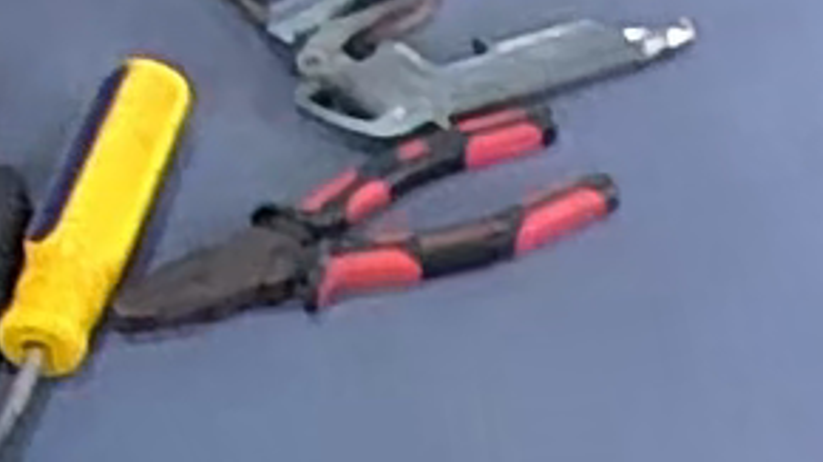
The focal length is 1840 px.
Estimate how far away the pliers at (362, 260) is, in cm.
56.0
